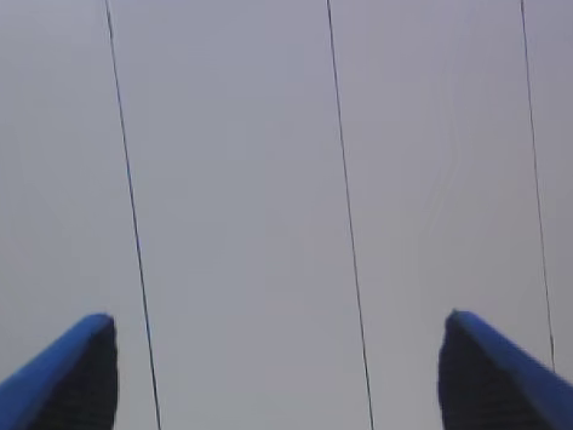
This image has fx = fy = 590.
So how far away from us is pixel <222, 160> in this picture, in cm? 106.8 centimeters
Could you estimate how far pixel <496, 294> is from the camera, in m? 1.219 meters
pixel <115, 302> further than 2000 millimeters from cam No
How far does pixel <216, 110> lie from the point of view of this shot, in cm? 105.7 centimeters
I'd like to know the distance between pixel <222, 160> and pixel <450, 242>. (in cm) 47.8 centimeters
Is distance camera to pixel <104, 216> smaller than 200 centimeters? Yes
